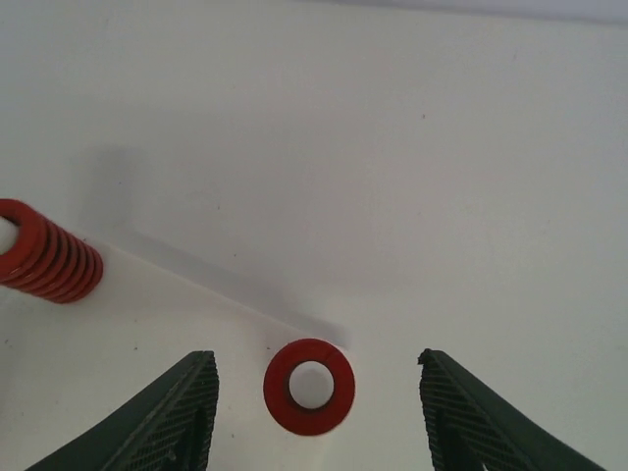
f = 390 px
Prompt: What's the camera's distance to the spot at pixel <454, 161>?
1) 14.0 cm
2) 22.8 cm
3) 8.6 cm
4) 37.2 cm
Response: 2)

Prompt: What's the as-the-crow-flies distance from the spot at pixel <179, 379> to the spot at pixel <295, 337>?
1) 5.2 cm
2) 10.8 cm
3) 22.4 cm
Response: 2)

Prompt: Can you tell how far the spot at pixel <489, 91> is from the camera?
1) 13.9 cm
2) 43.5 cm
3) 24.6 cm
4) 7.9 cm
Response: 3)

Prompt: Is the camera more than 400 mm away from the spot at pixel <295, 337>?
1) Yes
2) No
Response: 2)

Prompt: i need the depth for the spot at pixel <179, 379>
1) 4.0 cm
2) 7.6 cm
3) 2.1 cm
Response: 2)

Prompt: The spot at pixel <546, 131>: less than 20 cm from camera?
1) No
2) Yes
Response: 1)

